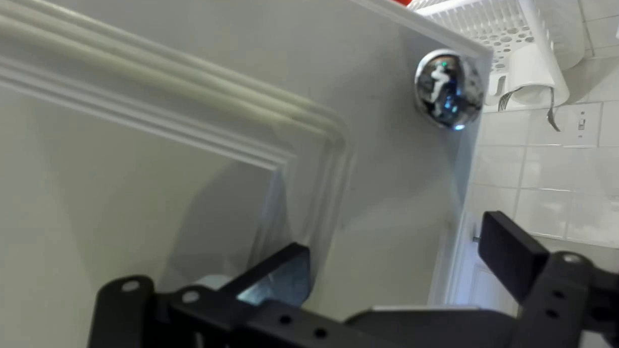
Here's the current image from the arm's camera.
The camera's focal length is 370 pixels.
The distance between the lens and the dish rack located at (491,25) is 0.750 metres.
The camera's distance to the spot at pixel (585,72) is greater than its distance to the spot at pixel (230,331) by 0.708 metres.
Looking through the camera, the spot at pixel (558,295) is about 0.089 metres away.
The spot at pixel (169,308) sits 0.094 metres from the camera.
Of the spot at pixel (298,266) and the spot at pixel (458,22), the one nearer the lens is the spot at pixel (298,266).
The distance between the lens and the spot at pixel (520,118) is 0.862 metres.
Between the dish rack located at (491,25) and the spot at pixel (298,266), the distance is 0.798 metres.
